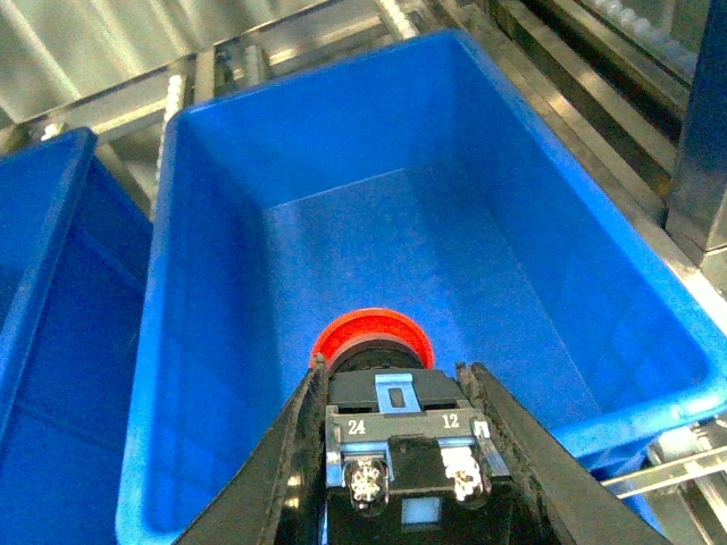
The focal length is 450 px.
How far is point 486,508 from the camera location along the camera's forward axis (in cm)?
6.8

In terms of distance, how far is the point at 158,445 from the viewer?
27.0 cm

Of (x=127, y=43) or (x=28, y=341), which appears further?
(x=127, y=43)

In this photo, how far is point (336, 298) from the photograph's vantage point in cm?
49.9

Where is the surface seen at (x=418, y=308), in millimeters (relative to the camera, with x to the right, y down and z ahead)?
(57, 32, 467)

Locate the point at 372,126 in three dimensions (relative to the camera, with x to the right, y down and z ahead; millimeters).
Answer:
(11, -184, 551)

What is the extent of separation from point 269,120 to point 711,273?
18.84 inches

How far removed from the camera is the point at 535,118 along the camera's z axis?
36.9 cm

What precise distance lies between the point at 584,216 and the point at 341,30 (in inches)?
34.32

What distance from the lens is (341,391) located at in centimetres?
8.8

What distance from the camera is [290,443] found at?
7.1 cm

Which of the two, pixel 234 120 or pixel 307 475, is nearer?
pixel 307 475

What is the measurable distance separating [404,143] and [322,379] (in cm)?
52.5

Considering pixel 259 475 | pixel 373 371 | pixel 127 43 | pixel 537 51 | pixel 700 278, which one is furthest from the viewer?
pixel 127 43

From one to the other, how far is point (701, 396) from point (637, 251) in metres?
0.09

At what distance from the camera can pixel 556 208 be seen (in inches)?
13.79

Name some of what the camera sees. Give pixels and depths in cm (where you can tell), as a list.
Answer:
- red button (374,334): 12.0 cm
- blue box (206,285)

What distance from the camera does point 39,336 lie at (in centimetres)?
34.3
